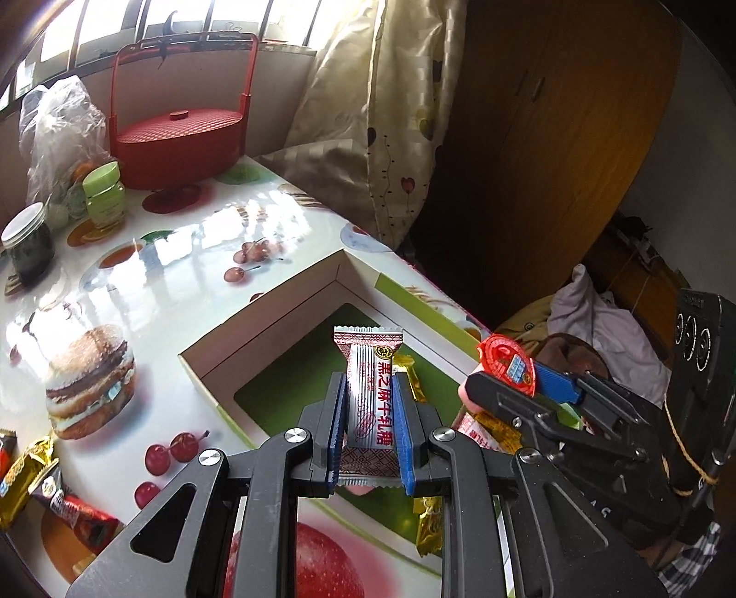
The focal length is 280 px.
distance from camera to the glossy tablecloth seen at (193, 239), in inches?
Around 9 inches.
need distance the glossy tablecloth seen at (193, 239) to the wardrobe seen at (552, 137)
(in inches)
Around 35 inches.
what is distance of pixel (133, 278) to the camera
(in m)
Around 0.19 metres.
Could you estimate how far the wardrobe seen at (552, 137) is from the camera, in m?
Around 0.56 metres.
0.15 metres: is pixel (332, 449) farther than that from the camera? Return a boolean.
False
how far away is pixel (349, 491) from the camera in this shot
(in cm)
Around 14 centimetres.
